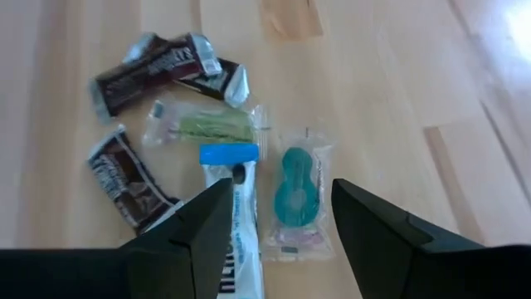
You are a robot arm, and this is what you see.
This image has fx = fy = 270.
<question>From the viewpoint of someone looking back toward the camera, is the teal candy near (295, 203) right of the dark brown candy near (143, 203)?</question>
<answer>no</answer>
<question>In image pixel coordinates, with x growing rightward, does the dark brown candy near (143, 203) have a smaller x value than the teal candy near (295, 203)?</question>
<answer>yes</answer>
